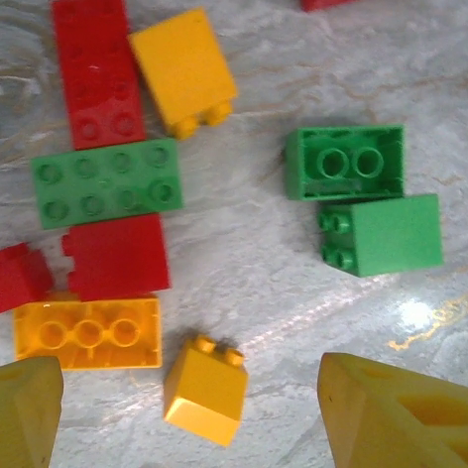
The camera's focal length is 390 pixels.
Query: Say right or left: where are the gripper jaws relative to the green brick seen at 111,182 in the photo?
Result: Right
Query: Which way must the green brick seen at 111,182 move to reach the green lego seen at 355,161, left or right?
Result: Right
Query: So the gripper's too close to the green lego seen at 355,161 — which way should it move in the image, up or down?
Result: Down
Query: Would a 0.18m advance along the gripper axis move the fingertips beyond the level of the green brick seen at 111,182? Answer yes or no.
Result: Yes
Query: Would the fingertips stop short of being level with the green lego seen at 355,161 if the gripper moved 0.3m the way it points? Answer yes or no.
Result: No
